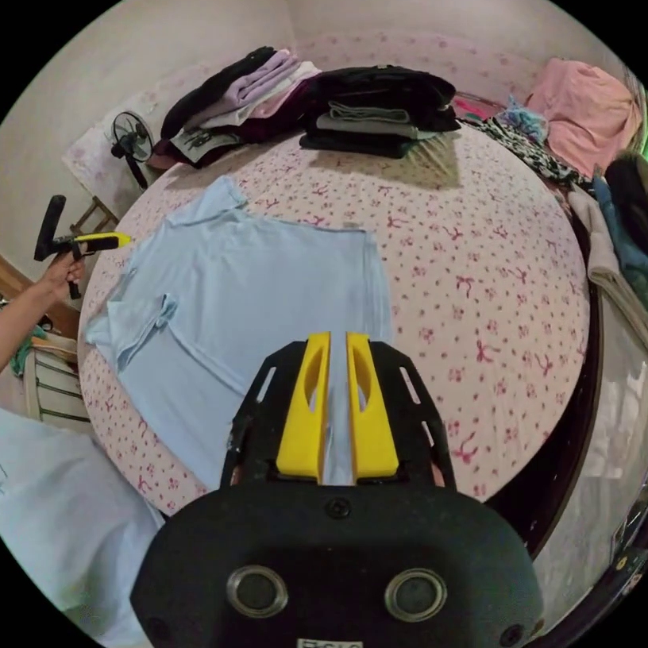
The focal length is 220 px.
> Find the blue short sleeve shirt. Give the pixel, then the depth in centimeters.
[254, 283], 27 centimeters
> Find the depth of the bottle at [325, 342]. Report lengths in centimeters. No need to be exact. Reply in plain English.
I can't find the bottle in this picture.
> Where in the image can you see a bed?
[492, 283]
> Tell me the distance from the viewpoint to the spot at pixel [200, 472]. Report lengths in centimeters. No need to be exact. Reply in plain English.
The spot at pixel [200, 472] is at a depth of 18 centimeters.
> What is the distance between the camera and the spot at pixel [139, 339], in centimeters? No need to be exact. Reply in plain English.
From where the picture was taken, the spot at pixel [139, 339] is about 26 centimeters away.
